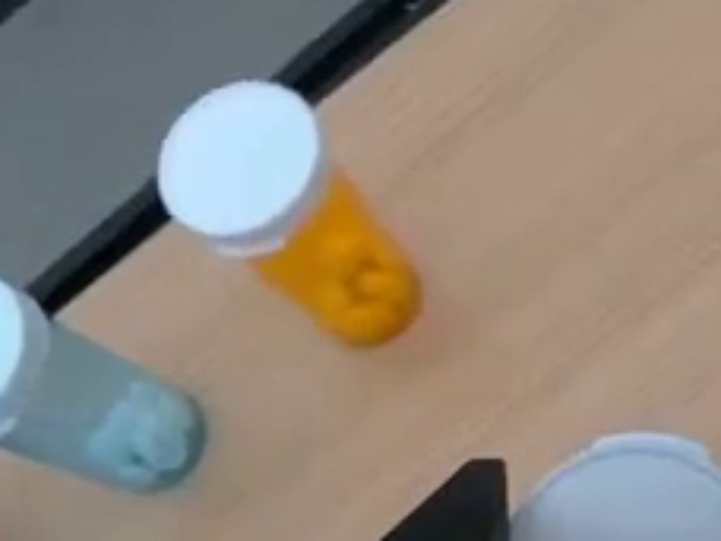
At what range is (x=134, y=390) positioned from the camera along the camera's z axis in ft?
0.653

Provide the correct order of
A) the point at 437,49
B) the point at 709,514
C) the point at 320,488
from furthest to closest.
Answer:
the point at 437,49
the point at 320,488
the point at 709,514

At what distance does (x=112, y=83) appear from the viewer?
1436 millimetres

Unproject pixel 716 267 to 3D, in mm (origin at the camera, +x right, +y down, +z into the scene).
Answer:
(69, -1, 192)

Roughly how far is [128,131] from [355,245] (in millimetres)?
1265

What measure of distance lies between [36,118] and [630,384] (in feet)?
4.500

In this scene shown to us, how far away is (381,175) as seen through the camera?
0.733ft

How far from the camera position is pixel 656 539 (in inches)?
3.47

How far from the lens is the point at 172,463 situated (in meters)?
0.208

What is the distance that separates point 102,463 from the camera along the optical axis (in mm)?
198

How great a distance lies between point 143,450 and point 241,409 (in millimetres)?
21

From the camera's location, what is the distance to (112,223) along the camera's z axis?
26.7 centimetres

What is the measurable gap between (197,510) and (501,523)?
0.427 ft

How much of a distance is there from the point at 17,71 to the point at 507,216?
55.21 inches

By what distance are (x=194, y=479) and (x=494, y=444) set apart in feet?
0.202

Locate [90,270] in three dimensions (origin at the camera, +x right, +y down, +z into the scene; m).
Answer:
(-0.064, 0.001, 0.264)

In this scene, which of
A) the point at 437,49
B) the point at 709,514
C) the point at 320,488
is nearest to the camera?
the point at 709,514

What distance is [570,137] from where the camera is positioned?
212mm

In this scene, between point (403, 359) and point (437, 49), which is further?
point (437, 49)

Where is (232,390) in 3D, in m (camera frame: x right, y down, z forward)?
(-0.025, 0.025, 0.216)

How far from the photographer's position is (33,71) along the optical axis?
149.2 centimetres

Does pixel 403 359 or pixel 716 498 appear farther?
pixel 403 359
